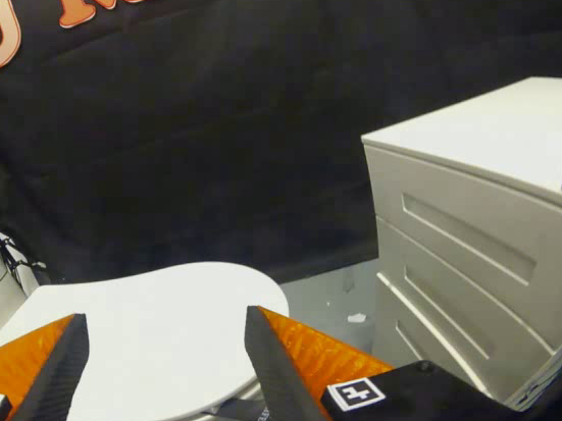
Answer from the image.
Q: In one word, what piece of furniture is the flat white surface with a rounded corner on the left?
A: table
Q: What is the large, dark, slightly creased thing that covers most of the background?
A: a black cloth
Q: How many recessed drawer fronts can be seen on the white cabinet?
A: three
Q: I need the actual distance from pixel (x=10, y=73) to the black cloth wall @ (x=216, y=111), not the on-screen one.
A: They're about 59.6 cm apart.
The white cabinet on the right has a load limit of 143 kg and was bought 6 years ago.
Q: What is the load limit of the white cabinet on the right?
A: 143 kg
Q: Camera-to-pixel (x=10, y=73) range?
A: 60.9 cm from the camera.
